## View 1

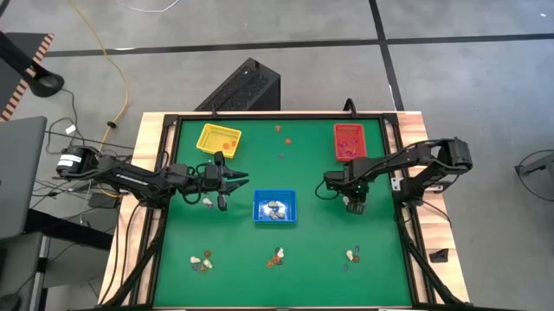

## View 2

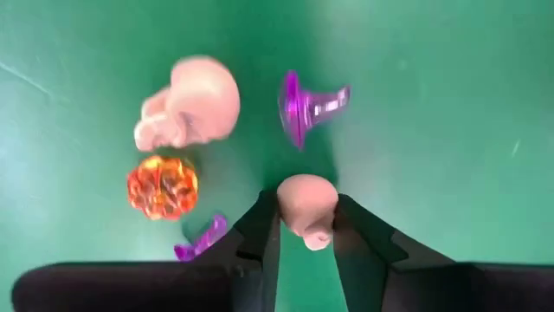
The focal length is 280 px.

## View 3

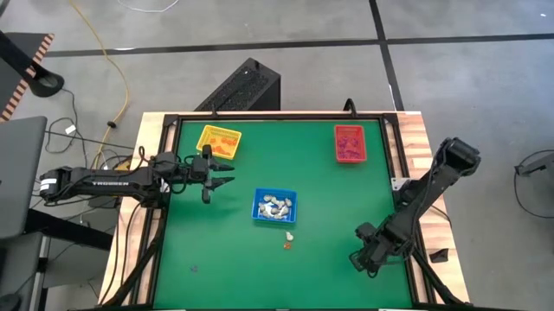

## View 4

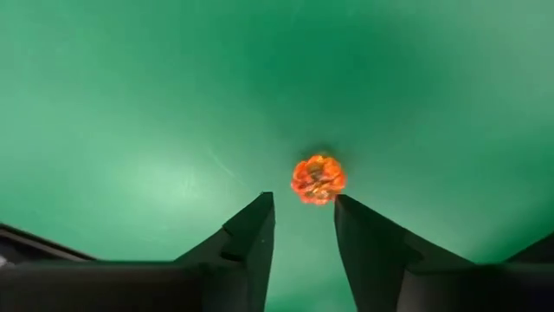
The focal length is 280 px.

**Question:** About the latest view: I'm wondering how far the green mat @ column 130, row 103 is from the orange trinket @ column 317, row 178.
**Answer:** Between the orange trinket @ column 317, row 178 and the green mat @ column 130, row 103, the distance is 0.081 m.

